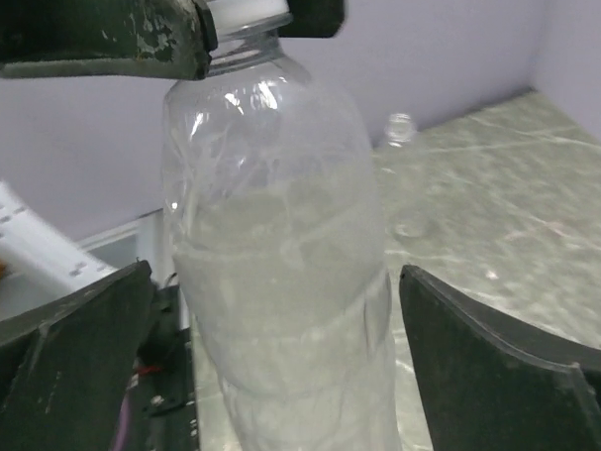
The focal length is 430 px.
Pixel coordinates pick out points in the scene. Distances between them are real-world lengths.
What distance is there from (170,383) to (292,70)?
0.589m

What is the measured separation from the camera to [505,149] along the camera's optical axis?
28.78 inches

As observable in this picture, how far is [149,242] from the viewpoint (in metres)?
0.790

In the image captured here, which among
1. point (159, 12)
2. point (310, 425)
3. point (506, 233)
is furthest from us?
point (506, 233)

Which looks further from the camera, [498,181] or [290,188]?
[498,181]

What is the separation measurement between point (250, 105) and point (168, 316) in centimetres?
61.3

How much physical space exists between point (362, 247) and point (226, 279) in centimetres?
3.8

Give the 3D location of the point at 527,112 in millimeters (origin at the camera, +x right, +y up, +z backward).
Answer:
(407, 203, -773)

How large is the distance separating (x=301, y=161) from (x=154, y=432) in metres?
0.573

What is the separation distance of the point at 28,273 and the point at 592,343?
0.642 metres

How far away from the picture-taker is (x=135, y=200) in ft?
2.654

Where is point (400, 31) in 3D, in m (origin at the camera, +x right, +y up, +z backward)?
(0.161, 0.313, -0.690)

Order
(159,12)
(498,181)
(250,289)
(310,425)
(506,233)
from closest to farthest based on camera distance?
(159,12)
(250,289)
(310,425)
(506,233)
(498,181)

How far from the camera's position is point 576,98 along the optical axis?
724mm

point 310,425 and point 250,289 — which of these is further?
point 310,425

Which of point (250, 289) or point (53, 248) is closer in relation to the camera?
point (250, 289)

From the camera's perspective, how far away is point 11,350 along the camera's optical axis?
0.250ft

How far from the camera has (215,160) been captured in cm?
9.8

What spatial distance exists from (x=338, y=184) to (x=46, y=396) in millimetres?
79

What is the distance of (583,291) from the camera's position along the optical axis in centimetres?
54.9

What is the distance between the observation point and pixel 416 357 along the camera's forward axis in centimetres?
13.0

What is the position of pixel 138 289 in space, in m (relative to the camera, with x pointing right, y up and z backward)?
(-0.053, -0.021, -0.139)

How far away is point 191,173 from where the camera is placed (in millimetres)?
100
